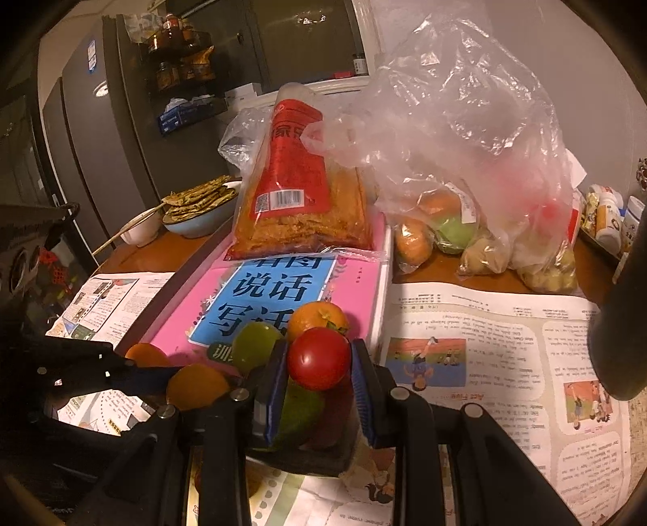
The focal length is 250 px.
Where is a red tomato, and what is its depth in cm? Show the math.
Location: (320, 353)
Endpoints: (297, 382), (341, 334)
Size in the image = √((341 − 297)² + (382 − 334)²) = 65 px
Physical size ≈ 3.0 cm
Depth = focal length × physical size / size in the image = 250 × 3.0 / 65 = 11.5 cm
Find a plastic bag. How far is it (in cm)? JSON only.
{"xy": [299, 203], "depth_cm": 25.2}
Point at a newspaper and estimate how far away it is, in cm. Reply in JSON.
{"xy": [108, 302], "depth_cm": 31.1}
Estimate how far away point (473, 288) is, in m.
0.208
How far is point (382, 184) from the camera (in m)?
0.233
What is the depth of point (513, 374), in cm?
13.5
